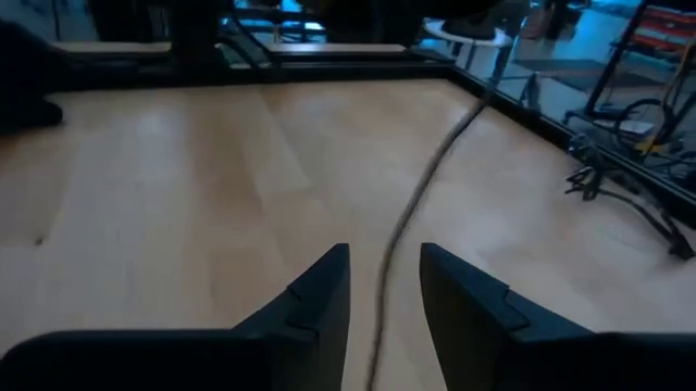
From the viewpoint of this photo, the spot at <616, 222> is 299 millimetres away.
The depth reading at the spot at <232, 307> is 191 millimetres.
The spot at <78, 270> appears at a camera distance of 198 millimetres.
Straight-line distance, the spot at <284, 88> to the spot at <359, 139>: 149 millimetres.
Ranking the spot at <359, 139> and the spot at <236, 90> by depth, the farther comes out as the spot at <236, 90>.
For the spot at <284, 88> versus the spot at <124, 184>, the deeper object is the spot at <284, 88>.
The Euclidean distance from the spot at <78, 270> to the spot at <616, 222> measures 393 millimetres.
